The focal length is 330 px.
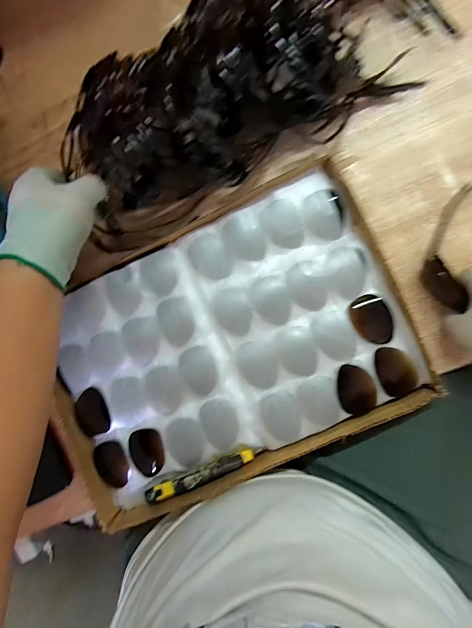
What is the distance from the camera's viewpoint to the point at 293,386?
0.395m

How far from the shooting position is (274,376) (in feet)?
1.321

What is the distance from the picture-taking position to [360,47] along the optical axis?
0.413 meters

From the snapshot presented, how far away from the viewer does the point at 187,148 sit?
0.391 m

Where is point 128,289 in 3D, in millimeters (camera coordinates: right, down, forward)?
(-137, -31, 417)

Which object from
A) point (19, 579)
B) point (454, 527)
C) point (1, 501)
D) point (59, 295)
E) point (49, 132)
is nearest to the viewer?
point (1, 501)

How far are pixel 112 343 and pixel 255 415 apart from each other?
0.203 m

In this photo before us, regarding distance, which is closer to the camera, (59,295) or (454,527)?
(59,295)

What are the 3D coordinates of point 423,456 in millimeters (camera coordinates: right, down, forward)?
(221, 167, 383)

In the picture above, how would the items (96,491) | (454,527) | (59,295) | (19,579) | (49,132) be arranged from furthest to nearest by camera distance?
(19,579)
(49,132)
(96,491)
(454,527)
(59,295)

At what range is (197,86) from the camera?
14.45 inches

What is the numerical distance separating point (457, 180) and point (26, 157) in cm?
59.1

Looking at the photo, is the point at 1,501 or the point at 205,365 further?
the point at 205,365

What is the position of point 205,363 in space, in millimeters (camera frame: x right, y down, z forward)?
(-38, 62, 410)

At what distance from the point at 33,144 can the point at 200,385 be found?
1.371ft

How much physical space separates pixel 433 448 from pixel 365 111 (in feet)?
1.403

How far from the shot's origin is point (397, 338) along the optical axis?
0.382m

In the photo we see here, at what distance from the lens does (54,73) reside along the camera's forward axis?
1.515ft

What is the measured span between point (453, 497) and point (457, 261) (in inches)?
10.81

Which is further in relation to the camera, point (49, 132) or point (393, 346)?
point (49, 132)

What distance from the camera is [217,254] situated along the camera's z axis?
41.2 centimetres

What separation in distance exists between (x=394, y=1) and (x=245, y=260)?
371 millimetres

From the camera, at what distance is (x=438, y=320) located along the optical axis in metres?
0.406
